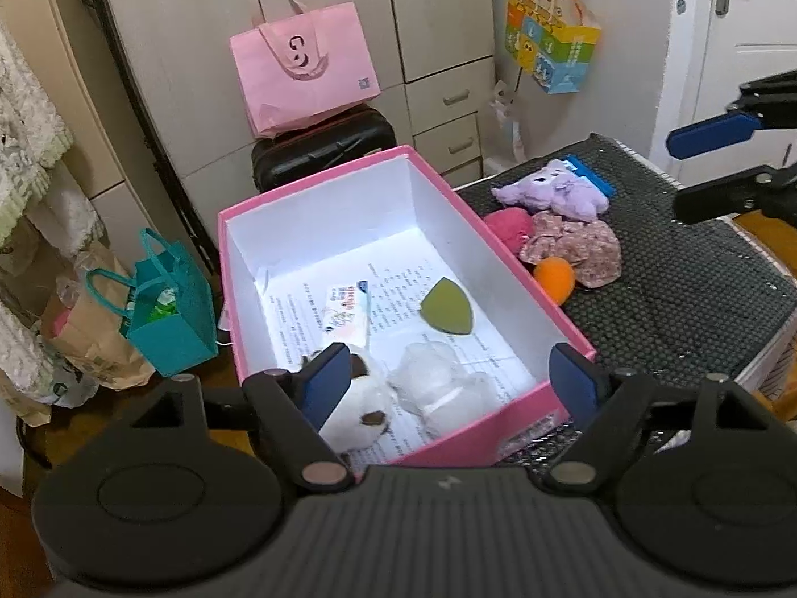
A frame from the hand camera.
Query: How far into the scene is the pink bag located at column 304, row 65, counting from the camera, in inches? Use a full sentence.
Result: The depth of the pink bag located at column 304, row 65 is 34.6 in.
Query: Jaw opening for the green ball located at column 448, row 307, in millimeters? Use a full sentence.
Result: Side to side, the width of the green ball located at column 448, row 307 is about 54 mm.
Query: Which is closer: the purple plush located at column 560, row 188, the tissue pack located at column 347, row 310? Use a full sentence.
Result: In the depth comparison of the purple plush located at column 560, row 188 and the tissue pack located at column 347, row 310, the closer one is the tissue pack.
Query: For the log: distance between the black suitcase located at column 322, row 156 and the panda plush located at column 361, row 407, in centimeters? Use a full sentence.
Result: The segment joining the black suitcase located at column 322, row 156 and the panda plush located at column 361, row 407 has a length of 76.4 cm.
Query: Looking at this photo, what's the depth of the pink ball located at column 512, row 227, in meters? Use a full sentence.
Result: In this image, the depth of the pink ball located at column 512, row 227 is roughly 0.429 m.
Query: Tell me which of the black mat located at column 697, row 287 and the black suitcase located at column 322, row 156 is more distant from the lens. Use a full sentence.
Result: Out of the black mat located at column 697, row 287 and the black suitcase located at column 322, row 156, the one further from the camera is the black suitcase.
